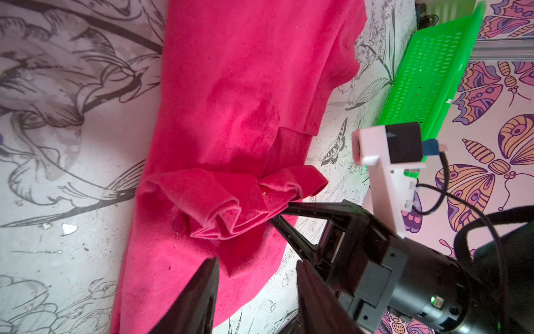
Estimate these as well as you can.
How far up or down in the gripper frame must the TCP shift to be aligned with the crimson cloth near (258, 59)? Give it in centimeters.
up 9.0
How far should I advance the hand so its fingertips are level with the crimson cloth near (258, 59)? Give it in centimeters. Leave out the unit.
9.1
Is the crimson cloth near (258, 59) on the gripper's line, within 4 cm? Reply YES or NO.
NO
